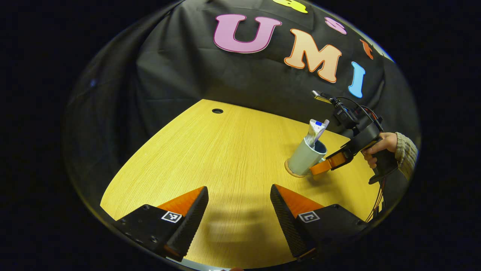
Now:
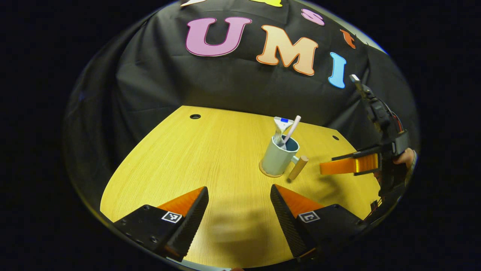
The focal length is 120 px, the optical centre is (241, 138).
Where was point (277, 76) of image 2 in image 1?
[302, 80]
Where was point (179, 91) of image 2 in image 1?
[201, 84]
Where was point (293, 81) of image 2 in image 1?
[316, 87]
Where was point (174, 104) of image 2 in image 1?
[194, 97]
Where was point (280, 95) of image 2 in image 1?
[303, 99]
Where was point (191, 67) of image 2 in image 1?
[217, 62]
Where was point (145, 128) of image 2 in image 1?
[162, 118]
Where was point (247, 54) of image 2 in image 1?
[274, 55]
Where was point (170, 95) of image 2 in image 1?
[191, 87]
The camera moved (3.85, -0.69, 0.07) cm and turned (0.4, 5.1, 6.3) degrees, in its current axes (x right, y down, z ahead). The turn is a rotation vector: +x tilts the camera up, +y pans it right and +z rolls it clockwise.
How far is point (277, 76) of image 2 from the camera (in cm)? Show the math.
In image 1: (302, 80)
Lens distortion: too large to triangulate
Estimated depth ≈ 47.1 cm
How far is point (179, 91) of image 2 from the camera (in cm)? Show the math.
In image 1: (201, 84)
Lens distortion: too large to triangulate
Estimated depth ≈ 48.8 cm
